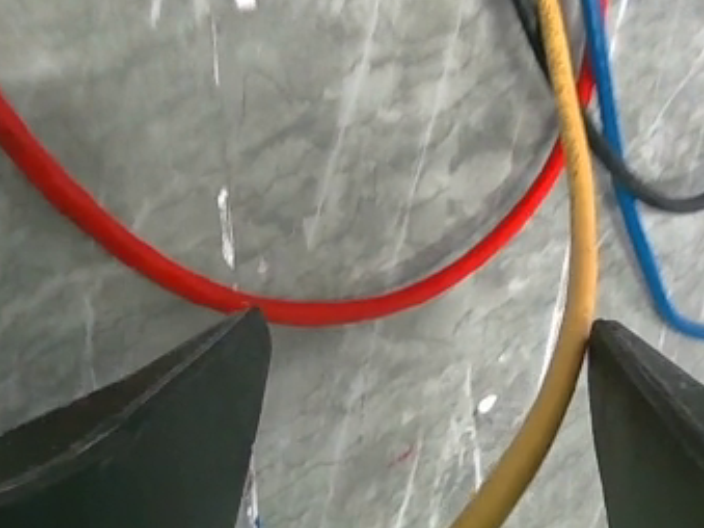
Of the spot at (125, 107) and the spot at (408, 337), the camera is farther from the spot at (408, 337).
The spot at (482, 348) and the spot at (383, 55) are ten centimetres apart.
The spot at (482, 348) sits twenty-five centimetres from the camera.
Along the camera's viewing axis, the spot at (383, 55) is twenty-one centimetres out.
